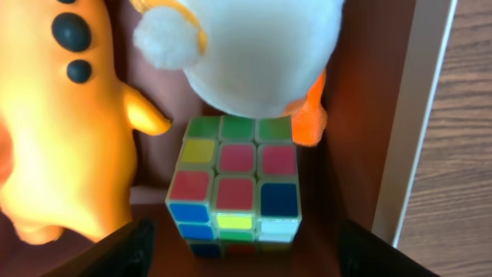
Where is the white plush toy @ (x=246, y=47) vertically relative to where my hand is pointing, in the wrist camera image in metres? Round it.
Shift 0.06 m up to line up.

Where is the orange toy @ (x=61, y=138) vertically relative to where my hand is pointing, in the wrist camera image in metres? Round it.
Shift 0.02 m up to line up.

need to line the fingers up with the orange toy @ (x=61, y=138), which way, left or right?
Looks like left.

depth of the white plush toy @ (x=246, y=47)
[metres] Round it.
Around 0.09 m.

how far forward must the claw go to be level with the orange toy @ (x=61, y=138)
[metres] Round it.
About 0.03 m along the axis.

